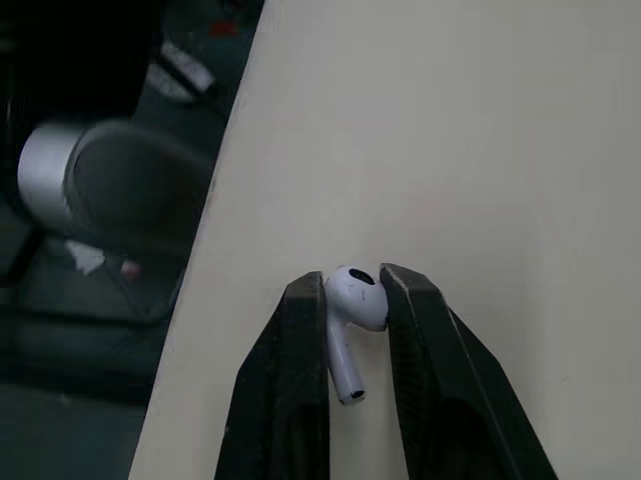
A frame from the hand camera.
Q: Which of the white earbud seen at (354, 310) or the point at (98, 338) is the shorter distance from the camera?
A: the white earbud seen at (354, 310)
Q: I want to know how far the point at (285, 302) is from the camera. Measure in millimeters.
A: 77 mm
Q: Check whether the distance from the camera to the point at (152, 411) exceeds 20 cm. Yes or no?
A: no
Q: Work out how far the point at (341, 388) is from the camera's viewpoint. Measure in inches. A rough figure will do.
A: 3 in
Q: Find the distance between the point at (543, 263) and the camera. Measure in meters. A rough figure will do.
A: 0.12 m
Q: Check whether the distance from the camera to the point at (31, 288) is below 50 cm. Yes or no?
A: no
